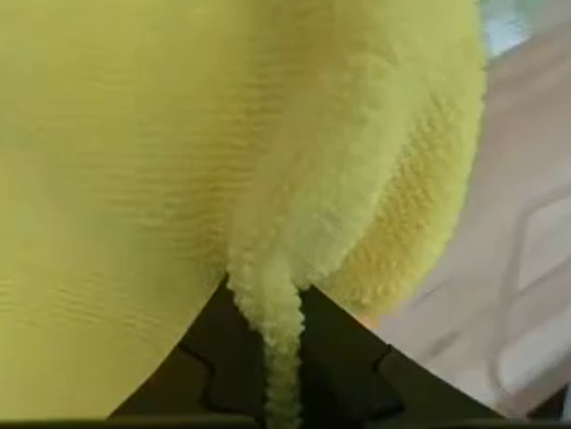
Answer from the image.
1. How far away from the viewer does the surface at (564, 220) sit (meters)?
Around 0.305 m.
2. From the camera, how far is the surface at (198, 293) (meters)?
Around 0.107 m.
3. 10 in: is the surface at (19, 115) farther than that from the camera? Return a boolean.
False
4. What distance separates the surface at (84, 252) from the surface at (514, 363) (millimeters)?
Around 257 mm.
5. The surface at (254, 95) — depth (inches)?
Around 3.7 in.
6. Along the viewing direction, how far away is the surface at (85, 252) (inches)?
Around 4.4 in.
